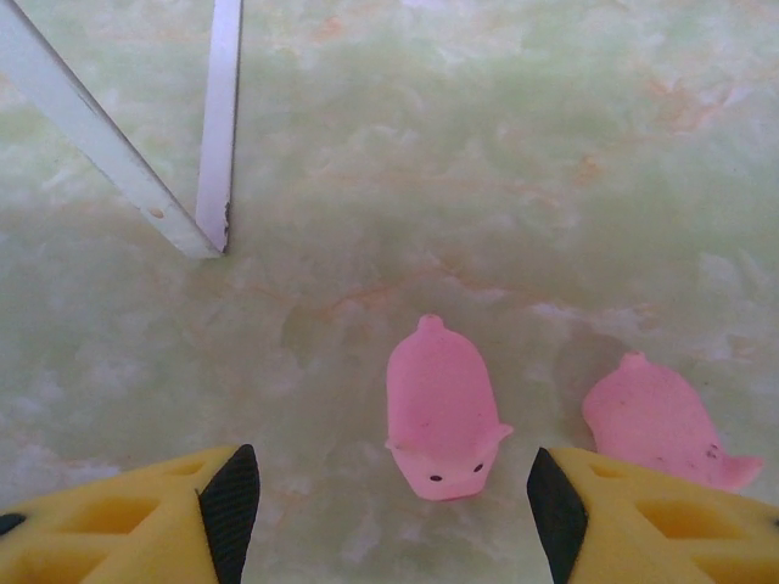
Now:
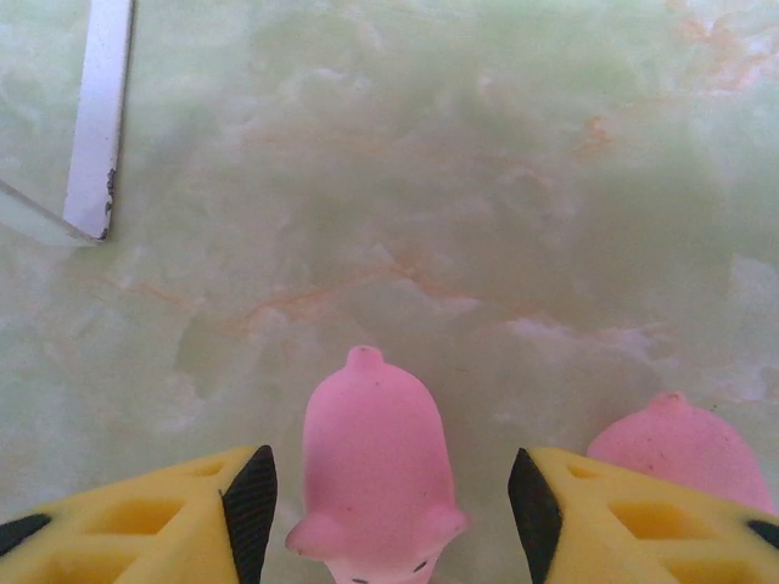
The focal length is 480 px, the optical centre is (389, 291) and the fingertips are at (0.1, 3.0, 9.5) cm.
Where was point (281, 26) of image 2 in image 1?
[347, 95]
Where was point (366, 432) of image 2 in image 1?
[435, 372]
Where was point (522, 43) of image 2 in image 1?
[529, 102]
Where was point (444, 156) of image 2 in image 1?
[475, 186]
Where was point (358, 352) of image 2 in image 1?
[426, 318]
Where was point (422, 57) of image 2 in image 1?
[455, 115]
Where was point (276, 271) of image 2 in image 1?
[353, 273]
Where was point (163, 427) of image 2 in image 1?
[274, 390]
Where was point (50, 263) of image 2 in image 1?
[183, 272]
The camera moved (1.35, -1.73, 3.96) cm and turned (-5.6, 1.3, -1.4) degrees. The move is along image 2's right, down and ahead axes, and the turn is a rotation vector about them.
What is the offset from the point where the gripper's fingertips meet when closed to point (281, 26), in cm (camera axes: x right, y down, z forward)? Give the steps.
Same point in image 1: (347, 95)
Lens distortion: small
Without the rotation = (347, 95) rotated by (5.6, -1.3, 1.4) degrees = (339, 36)
Parallax in x = 339 - 281 = 58 px
Pixels from centre = 339 - 389 = -50 px
Depth = (focal length * move right - pixels from centre * move ahead) / parallax = (480 * 1.35 - (-50) * 3.96) / 58 = (648 - (-198)) / 58 = 846 / 58 = 14.6 cm
Right of the camera = (x - centre x) * depth / focal length = (281 - 389) * 14.6 / 480 = -3.3 cm
Down from the camera = (y - centre y) * depth / focal length = (26 - 291) * 14.6 / 480 = -8.1 cm
Offset = (right, down, depth) - fingertips = (-3.3, -8.1, 14.6) - (0.1, 3.0, 9.5) = (-3.4, -11.1, 5.1) cm
If I closed now, would that point be between the fingertips? no
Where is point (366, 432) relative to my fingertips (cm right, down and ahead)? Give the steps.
Same point in image 1: (435, 372)
Lens distortion: small
Without the rotation = (435, 372) rotated by (5.6, -1.3, 1.4) degrees = (422, 325)
Parallax in y = 325 - 432 = -107 px
Pixels from centre = 325 - 291 = 34 px
Depth = (focal length * move down - pixels from centre * move ahead) / parallax = (480 * (-1.73) - 34 * 3.96) / (-107) = (-830.4 - 134.64) / (-107) = -965.04 / (-107) = 9.0 cm
Right of the camera = (x - centre x) * depth / focal length = (366 - 389) * 9.0 / 480 = -0.4 cm
Down from the camera = (y - centre y) * depth / focal length = (432 - 291) * 9.0 / 480 = 2.6 cm
Offset = (right, down, depth) - fingertips = (-0.4, 2.6, 9.0) - (0.1, 3.0, 9.5) = (-0.5, -0.4, -0.5) cm
If I closed now, would that point be between the fingertips? yes
